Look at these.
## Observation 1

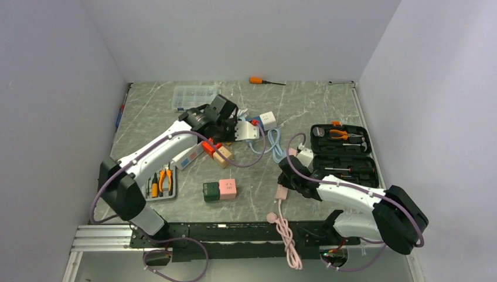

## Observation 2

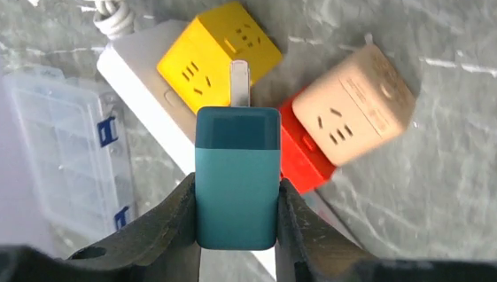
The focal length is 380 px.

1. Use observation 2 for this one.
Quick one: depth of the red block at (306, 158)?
Approx. 26.2 cm.
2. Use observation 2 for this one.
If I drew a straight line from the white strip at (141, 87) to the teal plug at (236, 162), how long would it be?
Approx. 18.9 cm.
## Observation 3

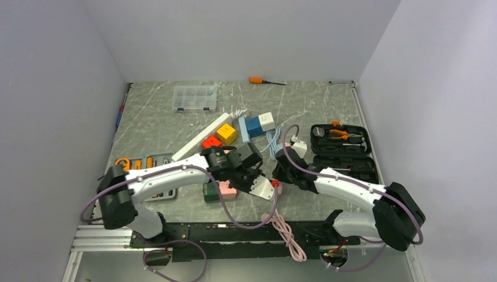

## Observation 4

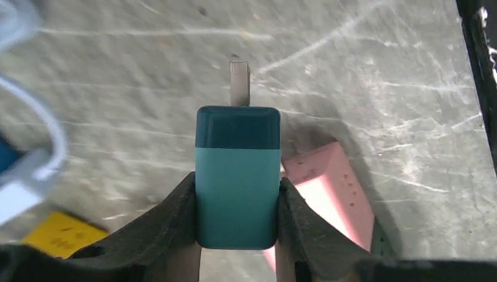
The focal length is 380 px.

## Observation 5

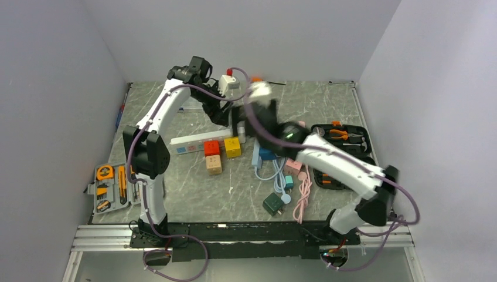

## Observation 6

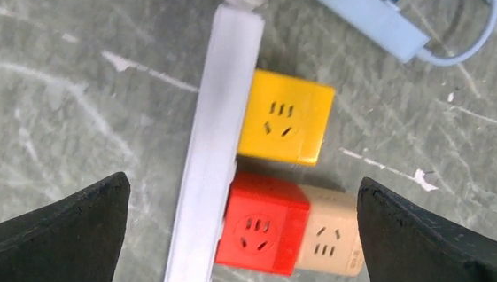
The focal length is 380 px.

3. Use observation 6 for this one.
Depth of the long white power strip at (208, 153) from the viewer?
Approx. 24.0 cm.
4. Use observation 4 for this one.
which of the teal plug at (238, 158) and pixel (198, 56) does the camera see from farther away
Pixel (198, 56).
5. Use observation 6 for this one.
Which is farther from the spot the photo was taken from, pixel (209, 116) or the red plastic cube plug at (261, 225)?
The red plastic cube plug at (261, 225).
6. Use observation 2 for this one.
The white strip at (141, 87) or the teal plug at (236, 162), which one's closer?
The teal plug.
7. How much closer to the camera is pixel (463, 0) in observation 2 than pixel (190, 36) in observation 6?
6.6 cm.
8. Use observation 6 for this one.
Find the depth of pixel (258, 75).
Approx. 25.5 cm.
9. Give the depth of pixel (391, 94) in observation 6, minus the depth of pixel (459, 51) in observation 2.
9.3 cm.
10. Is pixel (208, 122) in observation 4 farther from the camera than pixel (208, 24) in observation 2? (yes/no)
No.
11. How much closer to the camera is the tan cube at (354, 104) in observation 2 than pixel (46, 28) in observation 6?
4.7 cm.
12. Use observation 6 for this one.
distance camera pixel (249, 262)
Approx. 27.8 cm.
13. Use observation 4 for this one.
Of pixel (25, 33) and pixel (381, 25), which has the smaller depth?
Pixel (381, 25).
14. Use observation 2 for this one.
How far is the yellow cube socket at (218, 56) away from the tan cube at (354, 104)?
Approx. 9.6 cm.
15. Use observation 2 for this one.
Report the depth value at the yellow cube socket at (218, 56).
Approx. 26.0 cm.
